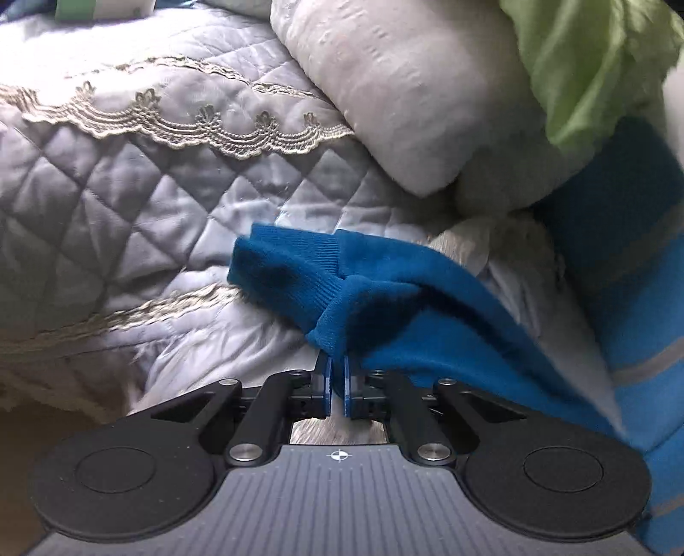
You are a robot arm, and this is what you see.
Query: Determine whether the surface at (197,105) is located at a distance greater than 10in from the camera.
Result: no
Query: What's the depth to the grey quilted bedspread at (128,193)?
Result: about 0.152m
